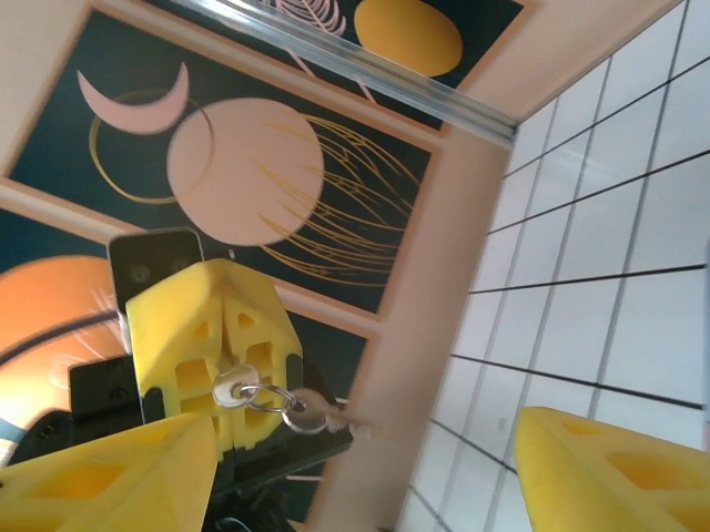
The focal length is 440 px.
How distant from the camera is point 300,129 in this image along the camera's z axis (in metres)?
0.746

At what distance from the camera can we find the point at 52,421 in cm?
22.4

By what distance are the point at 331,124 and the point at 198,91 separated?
225 mm

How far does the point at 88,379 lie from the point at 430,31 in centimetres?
66.3

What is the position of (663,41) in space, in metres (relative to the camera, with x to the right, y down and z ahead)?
(0.318, -0.236, 0.446)

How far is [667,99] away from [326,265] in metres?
0.494

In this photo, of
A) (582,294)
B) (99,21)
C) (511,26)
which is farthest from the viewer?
(99,21)

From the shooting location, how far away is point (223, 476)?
15.0cm

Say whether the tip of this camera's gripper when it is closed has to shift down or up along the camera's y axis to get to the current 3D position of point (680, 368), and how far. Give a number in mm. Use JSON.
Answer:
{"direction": "down", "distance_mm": 34}

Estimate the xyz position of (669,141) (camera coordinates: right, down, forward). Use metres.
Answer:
(0.283, -0.116, 0.389)

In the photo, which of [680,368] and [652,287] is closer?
[680,368]

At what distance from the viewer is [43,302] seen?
2.118 ft

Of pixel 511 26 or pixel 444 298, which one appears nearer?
pixel 511 26

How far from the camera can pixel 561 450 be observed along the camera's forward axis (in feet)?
0.237

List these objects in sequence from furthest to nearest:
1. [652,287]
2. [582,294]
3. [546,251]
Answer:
1. [546,251]
2. [582,294]
3. [652,287]

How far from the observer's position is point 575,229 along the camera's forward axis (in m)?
0.477

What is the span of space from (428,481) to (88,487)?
0.593 m

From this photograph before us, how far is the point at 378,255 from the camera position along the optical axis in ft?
2.455

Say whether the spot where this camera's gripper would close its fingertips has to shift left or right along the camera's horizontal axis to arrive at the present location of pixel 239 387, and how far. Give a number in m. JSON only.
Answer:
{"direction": "left", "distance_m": 0.038}

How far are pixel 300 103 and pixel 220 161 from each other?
0.169 meters

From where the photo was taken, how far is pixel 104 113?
688 mm

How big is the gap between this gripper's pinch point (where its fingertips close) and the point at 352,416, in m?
0.649

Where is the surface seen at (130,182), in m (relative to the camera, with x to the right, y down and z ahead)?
(-0.353, -0.139, 0.686)

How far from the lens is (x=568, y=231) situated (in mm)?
490

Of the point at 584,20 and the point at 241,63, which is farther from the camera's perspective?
the point at 241,63

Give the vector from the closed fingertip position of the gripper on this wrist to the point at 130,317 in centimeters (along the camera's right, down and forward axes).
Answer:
(-7.2, -2.0, 4.3)

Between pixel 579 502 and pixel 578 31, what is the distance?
65.8 cm
